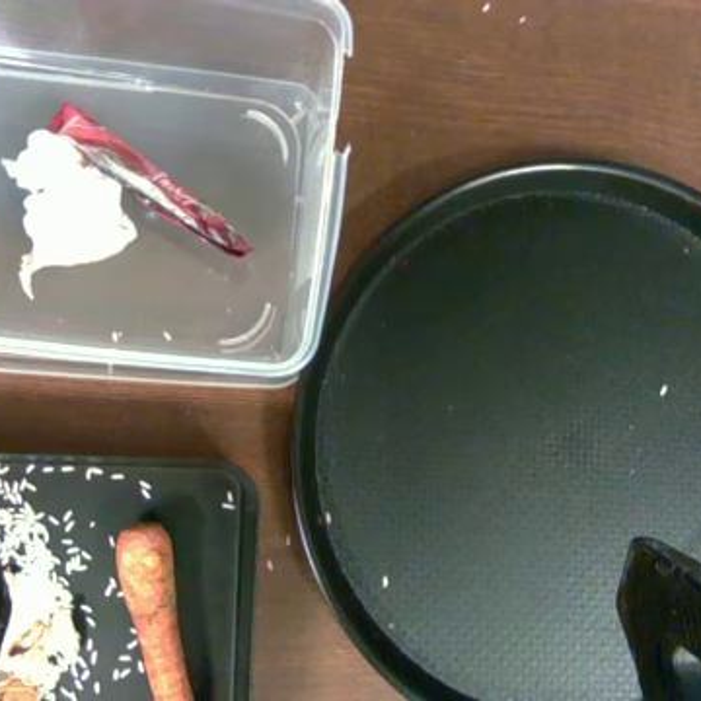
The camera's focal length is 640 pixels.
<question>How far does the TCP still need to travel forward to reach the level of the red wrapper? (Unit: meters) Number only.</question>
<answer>0.291</answer>
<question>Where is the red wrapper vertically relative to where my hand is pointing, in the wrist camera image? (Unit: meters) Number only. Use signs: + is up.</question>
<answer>+0.014</answer>
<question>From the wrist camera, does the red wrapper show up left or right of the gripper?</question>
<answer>left</answer>
